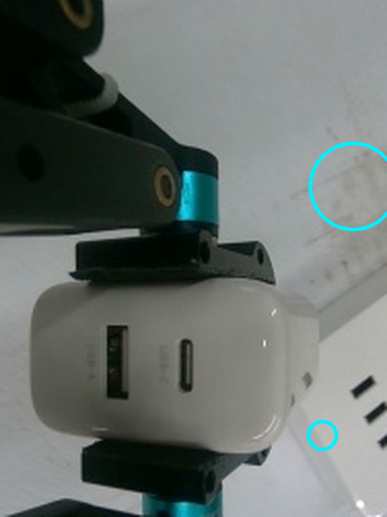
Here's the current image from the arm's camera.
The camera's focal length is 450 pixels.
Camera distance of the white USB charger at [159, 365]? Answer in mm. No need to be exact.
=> 86
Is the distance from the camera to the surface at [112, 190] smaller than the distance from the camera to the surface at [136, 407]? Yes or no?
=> Yes.
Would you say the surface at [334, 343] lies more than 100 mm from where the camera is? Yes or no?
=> Yes.
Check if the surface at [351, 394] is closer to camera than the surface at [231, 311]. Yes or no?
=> No.
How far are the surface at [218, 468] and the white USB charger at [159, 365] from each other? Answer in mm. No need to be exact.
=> 23
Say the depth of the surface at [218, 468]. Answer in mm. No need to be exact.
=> 82
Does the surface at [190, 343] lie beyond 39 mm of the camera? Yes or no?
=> Yes.
